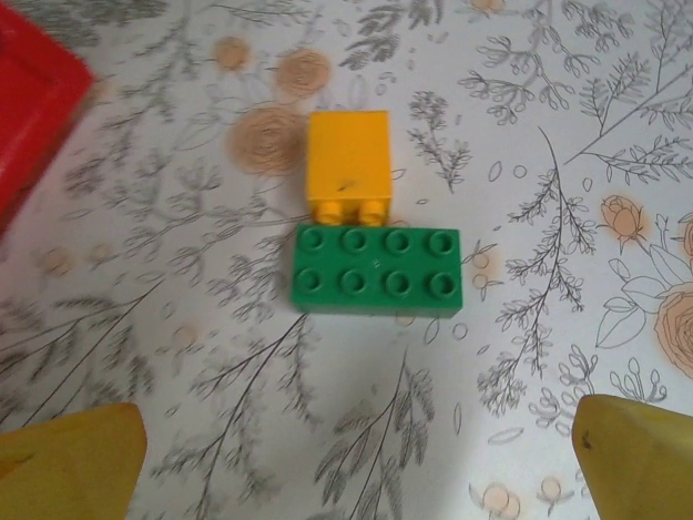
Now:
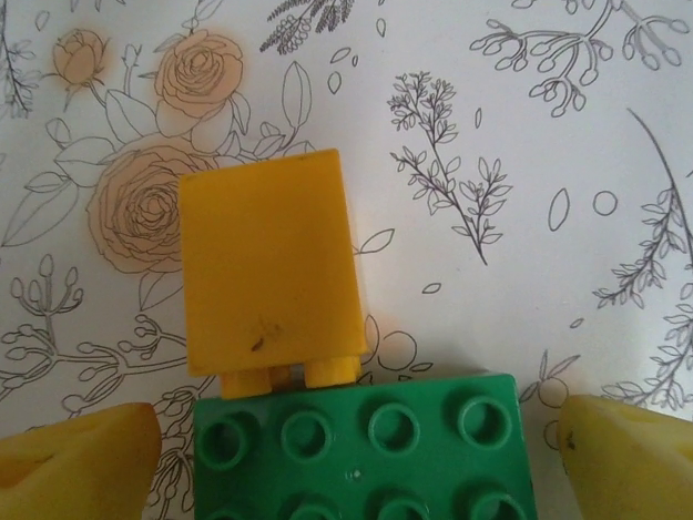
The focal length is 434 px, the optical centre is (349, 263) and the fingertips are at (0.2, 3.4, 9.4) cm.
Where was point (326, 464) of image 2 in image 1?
[363, 255]
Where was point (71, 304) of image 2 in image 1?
[213, 185]
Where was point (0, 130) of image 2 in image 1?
[178, 86]
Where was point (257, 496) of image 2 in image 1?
[328, 266]
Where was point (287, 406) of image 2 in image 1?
[347, 228]
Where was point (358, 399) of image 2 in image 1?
[382, 230]
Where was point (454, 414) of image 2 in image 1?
[428, 239]
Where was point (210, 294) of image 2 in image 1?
[320, 165]
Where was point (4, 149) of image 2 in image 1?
[180, 96]
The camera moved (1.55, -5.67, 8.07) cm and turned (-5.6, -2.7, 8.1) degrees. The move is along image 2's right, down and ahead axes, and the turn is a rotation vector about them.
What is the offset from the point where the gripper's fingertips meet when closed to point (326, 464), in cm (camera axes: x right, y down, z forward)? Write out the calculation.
Match in image 1: (363, 255)
Lens distortion: small
Without the rotation = (363, 255) rotated by (5.6, 2.7, -8.1) degrees = (379, 209)
Parallax in y = 209 - 464 = -255 px
Pixels from centre = 209 - 263 = -54 px
Depth = (focal length * move down - pixels from centre * move ahead) / parallax = (434 * (-5.67) - (-54) * 8.07) / (-255) = (-2460.78 - (-435.78)) / (-255) = -2025 / (-255) = 7.9 cm
Right of the camera = (x - centre x) * depth / focal length = (326 - 349) * 7.9 / 434 = -0.4 cm
Down from the camera = (y - centre y) * depth / focal length = (464 - 263) * 7.9 / 434 = 3.7 cm
Offset = (right, down, depth) - fingertips = (-0.4, 3.7, 7.9) - (0.2, 3.4, 9.4) = (-0.6, 0.3, -1.5) cm
If I closed now, would that point be between the fingertips? yes
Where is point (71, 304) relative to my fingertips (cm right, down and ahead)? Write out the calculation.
Match in image 1: (213, 185)
Lens distortion: small
Without the rotation = (213, 185) rotated by (5.6, 2.7, -8.1) degrees = (220, 161)
Parallax in x = 220 - 71 = 149 px
Pixels from centre = 220 - 349 = -129 px
Depth = (focal length * move right - pixels from centre * move ahead) / parallax = (434 * 1.55 - (-129) * 8.07) / 149 = (672.7 - (-1041.03)) / 149 = 1713.73 / 149 = 11.5 cm
Right of the camera = (x - centre x) * depth / focal length = (71 - 349) * 11.5 / 434 = -7.4 cm
Down from the camera = (y - centre y) * depth / focal length = (304 - 263) * 11.5 / 434 = 1.1 cm
Offset = (right, down, depth) - fingertips = (-7.4, 1.1, 11.5) - (0.2, 3.4, 9.4) = (-7.6, -2.3, 2.1) cm
If I closed now, would that point be between the fingertips? no
